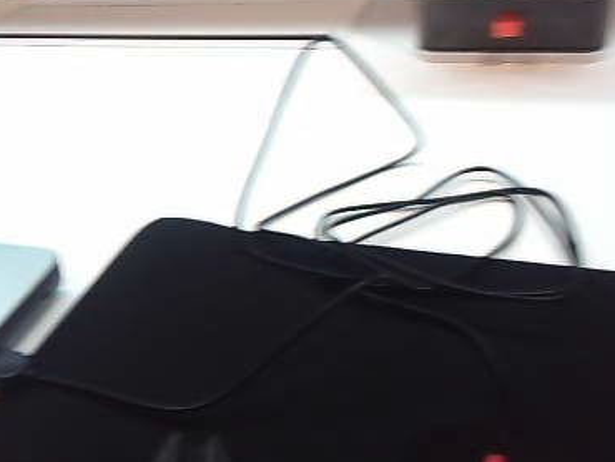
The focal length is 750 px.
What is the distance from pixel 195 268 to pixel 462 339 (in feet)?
0.431

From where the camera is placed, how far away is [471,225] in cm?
38.0

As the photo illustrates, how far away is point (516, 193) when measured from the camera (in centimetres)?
39.7

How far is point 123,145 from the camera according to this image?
49.5cm

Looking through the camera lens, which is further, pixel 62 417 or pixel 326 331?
pixel 326 331

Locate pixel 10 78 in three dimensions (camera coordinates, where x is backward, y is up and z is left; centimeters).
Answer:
(-61.4, 12.7, 24.8)

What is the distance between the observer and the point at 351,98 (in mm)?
514

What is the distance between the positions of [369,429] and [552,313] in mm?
95

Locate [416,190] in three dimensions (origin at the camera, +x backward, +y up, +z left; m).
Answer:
(-0.413, 0.022, -0.059)

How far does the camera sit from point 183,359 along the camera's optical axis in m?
0.315

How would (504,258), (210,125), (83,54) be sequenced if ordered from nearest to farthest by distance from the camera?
(504,258) → (210,125) → (83,54)

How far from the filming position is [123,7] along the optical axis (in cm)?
74.3

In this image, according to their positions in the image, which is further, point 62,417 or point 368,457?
point 62,417

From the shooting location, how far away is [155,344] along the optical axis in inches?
12.71

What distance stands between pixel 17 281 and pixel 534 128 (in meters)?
0.301

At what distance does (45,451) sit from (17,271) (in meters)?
0.104

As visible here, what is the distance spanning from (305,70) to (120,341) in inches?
11.82

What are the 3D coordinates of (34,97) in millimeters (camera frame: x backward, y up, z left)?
(-578, 105, 215)

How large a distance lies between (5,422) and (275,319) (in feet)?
0.375

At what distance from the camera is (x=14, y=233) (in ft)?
1.377

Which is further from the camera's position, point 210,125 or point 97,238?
point 210,125

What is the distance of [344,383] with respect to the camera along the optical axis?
0.296m

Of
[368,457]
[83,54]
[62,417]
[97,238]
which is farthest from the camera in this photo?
[83,54]
